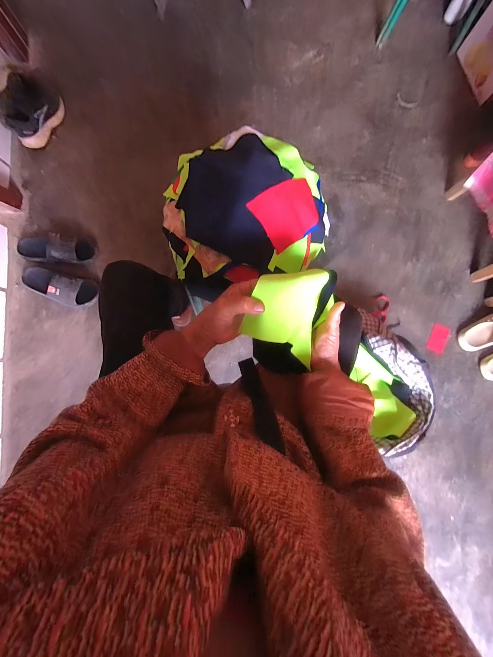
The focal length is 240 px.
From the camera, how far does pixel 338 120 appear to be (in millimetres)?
1002

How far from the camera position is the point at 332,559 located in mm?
219

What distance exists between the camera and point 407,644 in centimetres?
16.2

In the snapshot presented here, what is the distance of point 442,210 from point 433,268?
0.245 m

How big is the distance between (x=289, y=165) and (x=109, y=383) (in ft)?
1.475

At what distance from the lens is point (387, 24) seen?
0.989 metres

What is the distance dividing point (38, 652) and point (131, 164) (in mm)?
1223

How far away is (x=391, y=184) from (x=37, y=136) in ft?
4.566

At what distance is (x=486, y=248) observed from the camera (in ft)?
2.941

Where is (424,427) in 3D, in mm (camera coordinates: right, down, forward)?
(479, 267, 647)

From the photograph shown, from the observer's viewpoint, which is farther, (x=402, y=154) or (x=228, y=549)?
(x=402, y=154)

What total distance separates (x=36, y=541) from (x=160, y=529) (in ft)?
0.239

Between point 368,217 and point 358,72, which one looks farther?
point 358,72

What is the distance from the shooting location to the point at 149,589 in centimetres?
12.3

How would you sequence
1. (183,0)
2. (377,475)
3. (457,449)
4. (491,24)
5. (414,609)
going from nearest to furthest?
(414,609), (377,475), (457,449), (491,24), (183,0)

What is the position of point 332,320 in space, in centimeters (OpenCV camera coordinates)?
(13.3, -1.2, 37.1)

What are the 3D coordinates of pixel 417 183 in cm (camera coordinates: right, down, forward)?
(69.1, -58.6, 97.2)

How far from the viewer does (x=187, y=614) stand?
0.381 ft

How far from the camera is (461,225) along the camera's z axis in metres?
0.927

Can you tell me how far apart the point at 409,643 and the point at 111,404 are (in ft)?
1.113

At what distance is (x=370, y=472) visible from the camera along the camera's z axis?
0.320 m

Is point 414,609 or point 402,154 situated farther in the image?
point 402,154

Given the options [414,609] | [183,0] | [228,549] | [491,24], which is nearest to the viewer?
[228,549]
